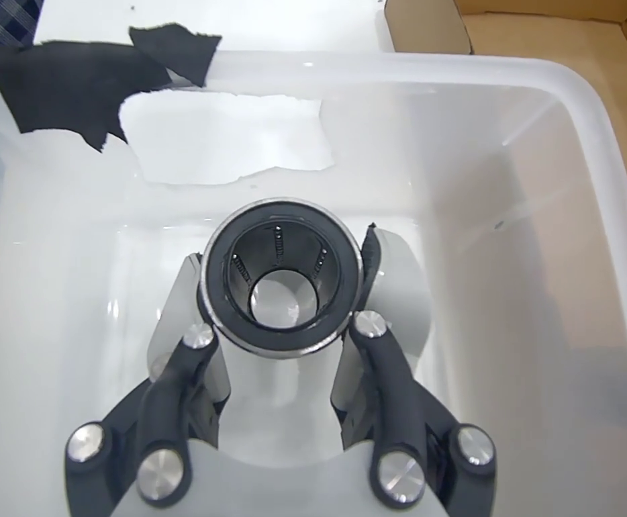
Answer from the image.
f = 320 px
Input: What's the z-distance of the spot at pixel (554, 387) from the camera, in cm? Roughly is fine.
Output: around 11 centimeters
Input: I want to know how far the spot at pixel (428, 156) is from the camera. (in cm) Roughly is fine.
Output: around 13 centimeters
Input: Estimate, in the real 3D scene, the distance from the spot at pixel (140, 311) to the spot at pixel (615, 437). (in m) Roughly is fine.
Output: around 0.19 meters
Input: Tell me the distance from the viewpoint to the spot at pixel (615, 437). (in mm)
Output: around 88 millimeters
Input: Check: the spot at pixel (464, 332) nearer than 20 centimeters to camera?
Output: yes
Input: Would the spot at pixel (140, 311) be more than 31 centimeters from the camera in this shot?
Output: no
